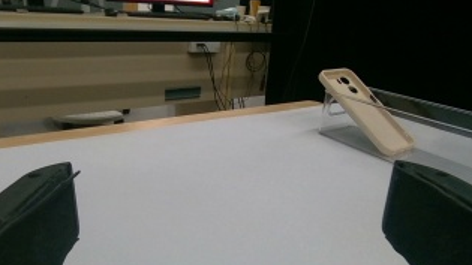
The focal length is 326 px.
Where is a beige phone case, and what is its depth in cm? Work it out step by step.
Pixel: (366, 111)
Endpoints: (326, 69), (404, 152)
Span in pixels = √((404 − 326)² + (152 − 69)²) = 114 px
Physical span ≈ 17.3 cm
Distance from the camera = focal length × physical span / span in pixels = 326 × 17.3 / 114 = 49.5 cm
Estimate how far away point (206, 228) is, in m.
0.290
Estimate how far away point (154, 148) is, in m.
0.445
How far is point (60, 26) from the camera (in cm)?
127.2
